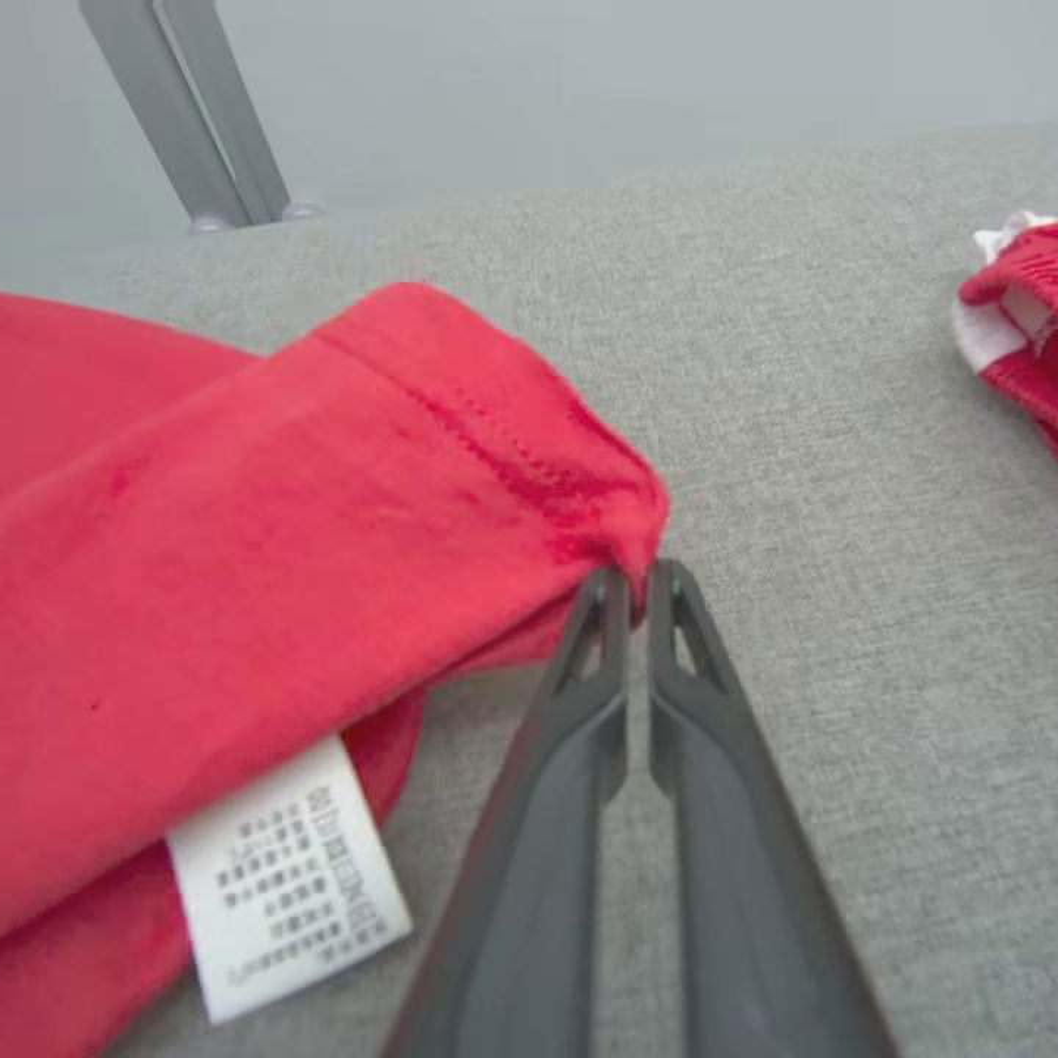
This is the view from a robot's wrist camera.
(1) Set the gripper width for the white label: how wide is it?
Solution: Around 1.0 in.
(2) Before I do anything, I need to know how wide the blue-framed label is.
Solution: Not in this picture.
